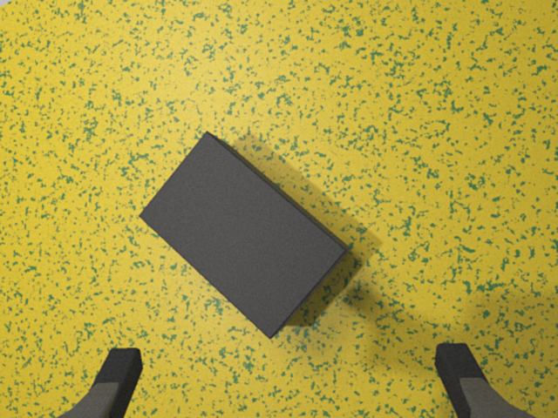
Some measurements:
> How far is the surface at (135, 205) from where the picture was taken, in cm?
30.4 centimeters.
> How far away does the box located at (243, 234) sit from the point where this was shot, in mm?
246 millimeters.
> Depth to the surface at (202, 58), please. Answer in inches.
11.9 inches.
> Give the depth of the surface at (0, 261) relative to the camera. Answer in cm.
32.2 centimeters.
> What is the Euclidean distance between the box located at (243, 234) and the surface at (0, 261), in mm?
185 millimeters.
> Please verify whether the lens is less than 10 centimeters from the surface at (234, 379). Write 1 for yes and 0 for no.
0
